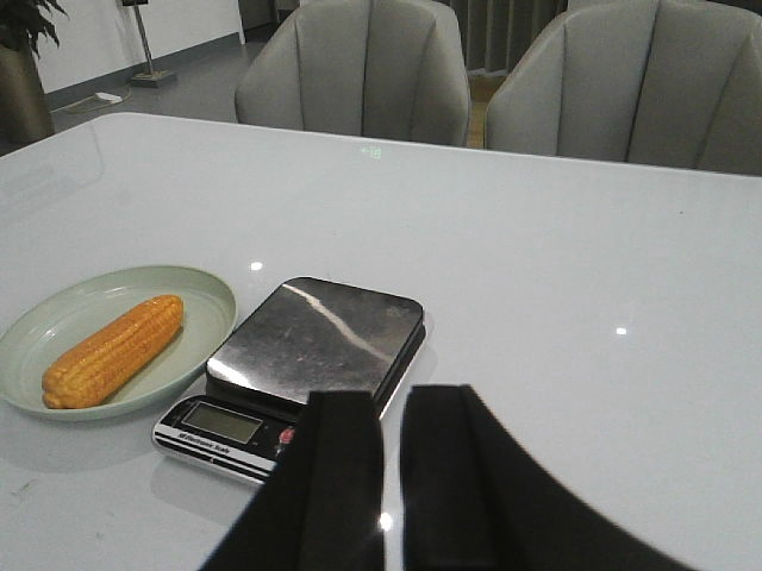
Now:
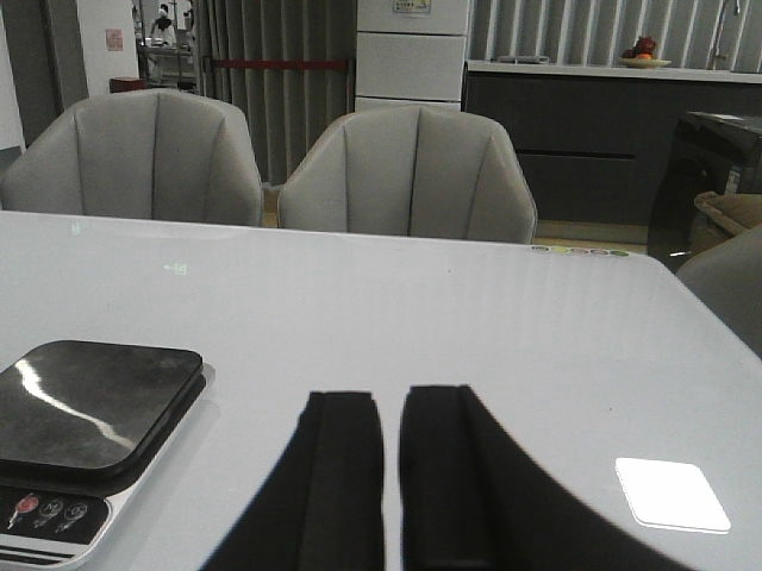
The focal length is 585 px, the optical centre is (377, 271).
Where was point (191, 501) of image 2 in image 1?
hidden
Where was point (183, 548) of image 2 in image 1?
hidden
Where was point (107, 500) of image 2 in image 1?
hidden
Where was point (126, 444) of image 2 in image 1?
[366, 390]
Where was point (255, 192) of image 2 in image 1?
[463, 103]
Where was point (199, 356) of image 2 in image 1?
[420, 306]
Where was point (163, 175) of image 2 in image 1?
[373, 82]
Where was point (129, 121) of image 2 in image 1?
[343, 27]
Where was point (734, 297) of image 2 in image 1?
out of view
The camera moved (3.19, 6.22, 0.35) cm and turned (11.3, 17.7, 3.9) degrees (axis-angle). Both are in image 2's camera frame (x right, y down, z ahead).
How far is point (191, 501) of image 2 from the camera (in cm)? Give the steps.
Same point in image 1: hidden, so can't triangulate
Estimated depth: about 37.3 cm
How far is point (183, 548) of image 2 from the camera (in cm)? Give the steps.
Same point in image 1: hidden, so can't triangulate
Estimated depth: about 33.8 cm
